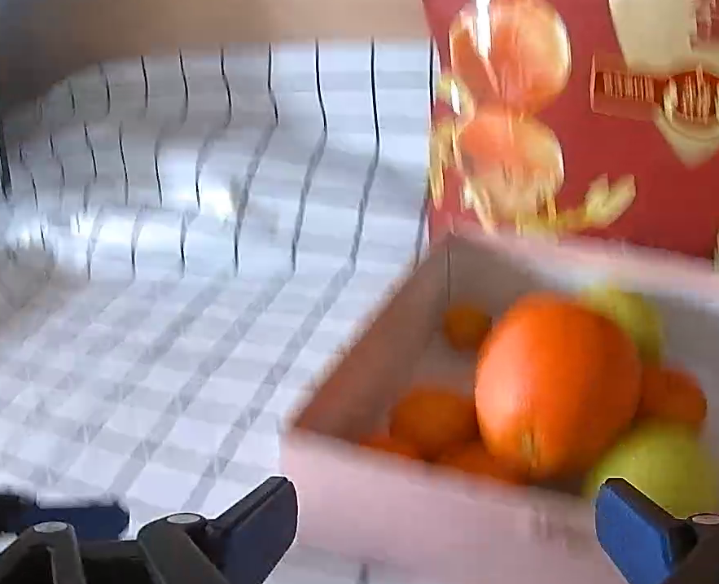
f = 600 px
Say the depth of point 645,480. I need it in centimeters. 19.9 cm
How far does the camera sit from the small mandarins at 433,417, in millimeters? 266 mm
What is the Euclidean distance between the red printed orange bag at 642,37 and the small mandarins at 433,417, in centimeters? 23.0 cm
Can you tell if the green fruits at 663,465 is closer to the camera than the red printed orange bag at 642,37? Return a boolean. True
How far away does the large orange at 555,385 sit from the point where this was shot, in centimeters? 21.2 cm
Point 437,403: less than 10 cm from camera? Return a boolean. False
